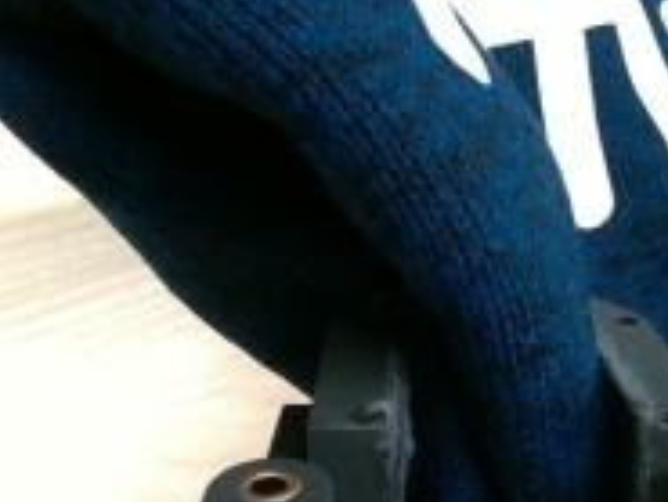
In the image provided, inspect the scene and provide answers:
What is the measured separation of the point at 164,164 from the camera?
0.318 feet

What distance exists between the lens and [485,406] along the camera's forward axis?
0.082 metres

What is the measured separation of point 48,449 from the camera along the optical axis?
0.228 meters

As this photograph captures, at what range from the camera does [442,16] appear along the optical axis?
0.301 feet

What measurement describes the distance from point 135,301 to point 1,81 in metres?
0.186

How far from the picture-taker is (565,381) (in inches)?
3.19

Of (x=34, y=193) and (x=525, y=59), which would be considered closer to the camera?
(x=525, y=59)

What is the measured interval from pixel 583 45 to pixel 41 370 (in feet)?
0.597

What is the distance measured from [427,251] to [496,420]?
0.78 inches

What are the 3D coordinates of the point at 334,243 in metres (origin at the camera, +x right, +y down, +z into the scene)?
(0.000, -0.001, 0.098)

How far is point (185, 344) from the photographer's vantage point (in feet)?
0.899

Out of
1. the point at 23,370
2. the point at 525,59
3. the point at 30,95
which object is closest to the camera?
the point at 30,95

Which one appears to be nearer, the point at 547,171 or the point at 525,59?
the point at 547,171

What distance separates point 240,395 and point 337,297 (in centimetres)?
17.7

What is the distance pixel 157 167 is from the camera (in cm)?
9.7

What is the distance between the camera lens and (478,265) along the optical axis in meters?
0.080

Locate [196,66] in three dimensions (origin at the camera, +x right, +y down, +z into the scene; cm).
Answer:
(-1.3, -1.8, 7.9)

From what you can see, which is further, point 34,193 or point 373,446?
point 34,193

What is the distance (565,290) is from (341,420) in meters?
0.029

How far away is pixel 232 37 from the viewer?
77 millimetres

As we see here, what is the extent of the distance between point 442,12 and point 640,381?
4.7 centimetres

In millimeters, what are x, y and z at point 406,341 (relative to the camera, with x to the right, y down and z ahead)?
(9, 11, 94)

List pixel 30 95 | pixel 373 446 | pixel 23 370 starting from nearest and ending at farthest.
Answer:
pixel 373 446 → pixel 30 95 → pixel 23 370
